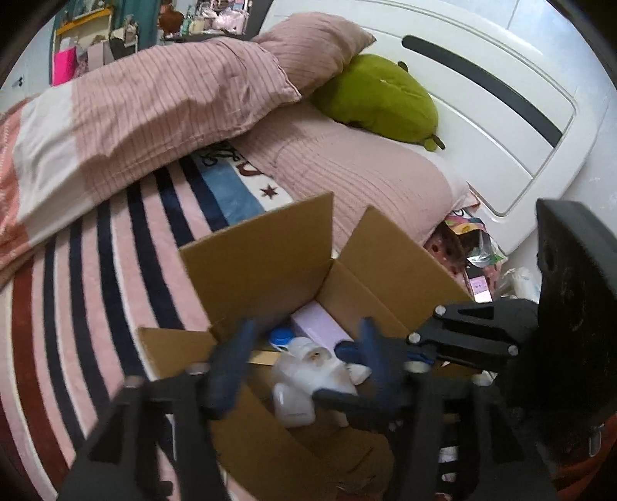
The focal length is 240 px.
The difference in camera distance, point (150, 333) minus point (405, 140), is -387mm.
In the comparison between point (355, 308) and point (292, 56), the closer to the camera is point (355, 308).
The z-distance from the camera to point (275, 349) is 253mm.
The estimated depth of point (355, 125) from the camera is 528mm.
